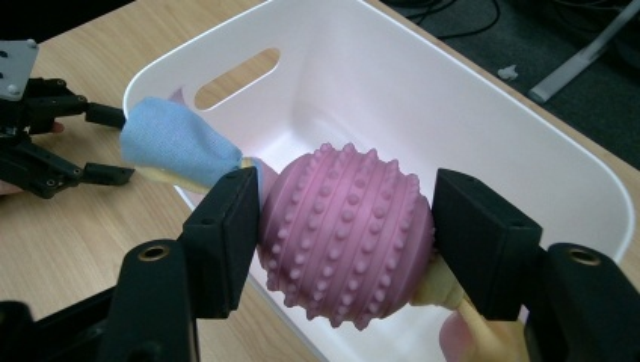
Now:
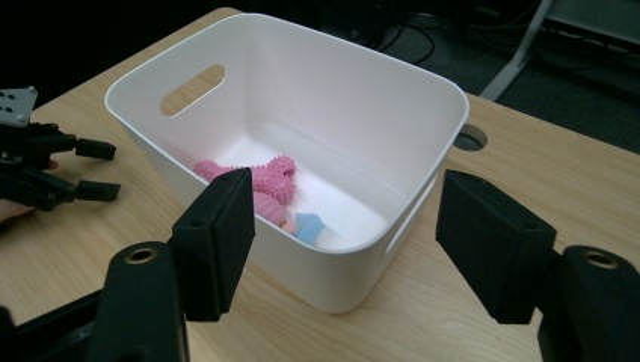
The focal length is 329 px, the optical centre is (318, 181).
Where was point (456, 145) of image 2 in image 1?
hidden
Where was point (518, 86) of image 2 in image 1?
[582, 82]
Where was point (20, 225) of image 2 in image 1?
[16, 195]
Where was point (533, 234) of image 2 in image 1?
on the gripper
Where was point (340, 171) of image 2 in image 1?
hidden
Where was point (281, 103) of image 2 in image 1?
[339, 100]
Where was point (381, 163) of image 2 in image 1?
hidden
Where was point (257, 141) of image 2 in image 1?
[301, 139]
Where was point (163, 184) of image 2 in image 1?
hidden
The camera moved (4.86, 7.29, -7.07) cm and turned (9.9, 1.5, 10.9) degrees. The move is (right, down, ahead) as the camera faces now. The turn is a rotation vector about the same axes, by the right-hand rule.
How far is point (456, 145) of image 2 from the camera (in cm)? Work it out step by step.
In image 1: hidden, so can't triangulate
Depth ≈ 42.5 cm
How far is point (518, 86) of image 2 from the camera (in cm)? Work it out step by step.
In image 1: (582, 82)
Lens distortion: small
Corrected for the turn = (582, 82) rotated by (-9.9, -1.5, -10.9) degrees = (540, 99)
Disparity in x = 540 - 518 = 22 px
Pixels from centre = 540 - 318 = 222 px
Depth = (focal length * move right - pixels from centre * move ahead) / disparity = (329 * 4.86 - 222 * (-7.07)) / 22 = (1598.94 - (-1569.54)) / 22 = 3168.48 / 22 = 144.0 cm
